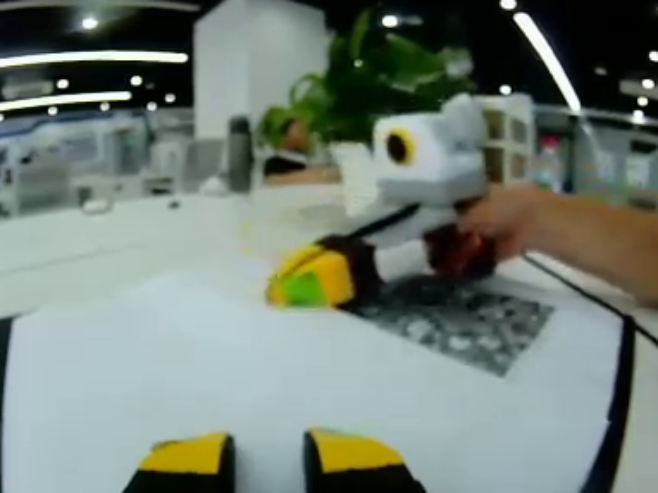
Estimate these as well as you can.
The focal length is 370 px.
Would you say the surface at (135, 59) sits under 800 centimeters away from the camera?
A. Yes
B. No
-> A. Yes
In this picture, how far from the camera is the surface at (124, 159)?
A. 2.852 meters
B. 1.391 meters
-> A. 2.852 meters
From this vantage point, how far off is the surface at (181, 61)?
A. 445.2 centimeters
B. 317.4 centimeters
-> A. 445.2 centimeters
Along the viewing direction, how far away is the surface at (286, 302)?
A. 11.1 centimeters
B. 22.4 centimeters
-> B. 22.4 centimeters
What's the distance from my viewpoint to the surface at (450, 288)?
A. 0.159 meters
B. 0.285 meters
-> B. 0.285 meters
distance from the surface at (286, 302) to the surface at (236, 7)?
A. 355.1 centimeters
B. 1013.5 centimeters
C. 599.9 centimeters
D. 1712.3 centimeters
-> A. 355.1 centimeters
